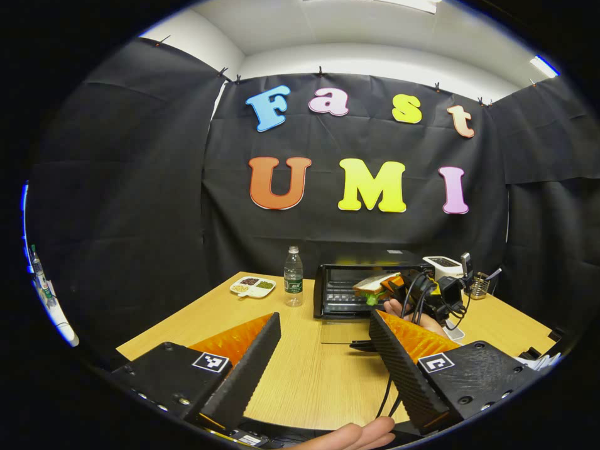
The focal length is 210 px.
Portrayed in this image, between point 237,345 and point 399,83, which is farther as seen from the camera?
point 399,83

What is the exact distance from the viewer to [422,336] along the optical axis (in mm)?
83

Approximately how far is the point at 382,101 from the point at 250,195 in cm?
95.6

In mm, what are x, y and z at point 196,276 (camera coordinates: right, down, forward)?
(-528, 283, 887)

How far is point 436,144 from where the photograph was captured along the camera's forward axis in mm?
821

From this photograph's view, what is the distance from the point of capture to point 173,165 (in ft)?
2.43

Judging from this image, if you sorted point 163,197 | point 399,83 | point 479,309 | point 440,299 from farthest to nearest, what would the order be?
point 399,83
point 163,197
point 479,309
point 440,299

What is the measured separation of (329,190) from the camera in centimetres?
92.1

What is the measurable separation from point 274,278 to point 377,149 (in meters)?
0.86

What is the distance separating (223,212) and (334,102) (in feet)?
2.90

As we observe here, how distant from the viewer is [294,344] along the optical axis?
15.26 inches

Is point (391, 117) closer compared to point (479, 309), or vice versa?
point (479, 309)

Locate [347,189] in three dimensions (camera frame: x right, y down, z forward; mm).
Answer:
(221, -191, 912)

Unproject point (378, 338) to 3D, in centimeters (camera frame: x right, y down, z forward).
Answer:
(5.0, 8.7, 10.7)

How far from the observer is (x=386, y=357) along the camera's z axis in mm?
87

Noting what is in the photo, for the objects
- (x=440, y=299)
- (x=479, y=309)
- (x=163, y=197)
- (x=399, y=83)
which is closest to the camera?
(x=440, y=299)

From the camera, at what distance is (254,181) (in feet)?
3.12

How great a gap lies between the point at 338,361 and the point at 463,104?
159.2cm

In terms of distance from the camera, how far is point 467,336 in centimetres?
29.6

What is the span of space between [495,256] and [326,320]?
3.199ft

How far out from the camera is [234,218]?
3.112 ft

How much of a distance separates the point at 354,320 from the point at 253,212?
0.70 meters

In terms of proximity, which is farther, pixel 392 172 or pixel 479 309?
pixel 392 172
